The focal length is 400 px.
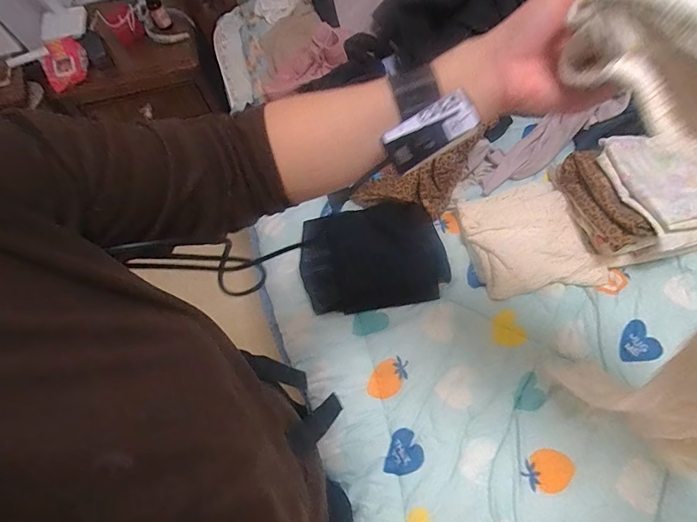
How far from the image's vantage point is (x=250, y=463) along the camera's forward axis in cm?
25.0

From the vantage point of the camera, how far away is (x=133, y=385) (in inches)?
8.64

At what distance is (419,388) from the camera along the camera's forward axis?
2.689 feet

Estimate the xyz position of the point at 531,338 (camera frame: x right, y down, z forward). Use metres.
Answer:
(0.398, 0.167, 0.842)

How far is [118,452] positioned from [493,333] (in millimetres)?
783

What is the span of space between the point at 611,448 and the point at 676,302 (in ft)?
1.160

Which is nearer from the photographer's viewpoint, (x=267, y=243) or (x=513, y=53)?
(x=513, y=53)

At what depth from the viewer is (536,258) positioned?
33.69 inches

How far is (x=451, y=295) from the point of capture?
905mm

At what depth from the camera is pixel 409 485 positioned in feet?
2.439

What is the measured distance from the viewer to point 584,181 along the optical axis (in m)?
0.850

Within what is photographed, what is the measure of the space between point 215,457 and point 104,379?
0.241 feet

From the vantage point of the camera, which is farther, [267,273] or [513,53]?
[267,273]

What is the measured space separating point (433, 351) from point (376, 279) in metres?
0.203

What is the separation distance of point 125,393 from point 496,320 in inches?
31.05

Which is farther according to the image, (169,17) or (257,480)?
(169,17)

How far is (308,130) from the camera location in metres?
0.329

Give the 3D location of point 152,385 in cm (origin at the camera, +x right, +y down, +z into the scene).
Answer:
(-10.6, 6.8, 22.7)

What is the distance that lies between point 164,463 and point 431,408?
2.211ft

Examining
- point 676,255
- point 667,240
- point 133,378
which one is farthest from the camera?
point 676,255

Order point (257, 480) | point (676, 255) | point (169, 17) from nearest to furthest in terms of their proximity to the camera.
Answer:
point (257, 480), point (676, 255), point (169, 17)

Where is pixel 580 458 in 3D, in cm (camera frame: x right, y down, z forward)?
(44.0, 37.4, 72.9)

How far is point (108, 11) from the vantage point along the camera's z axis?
1422 millimetres
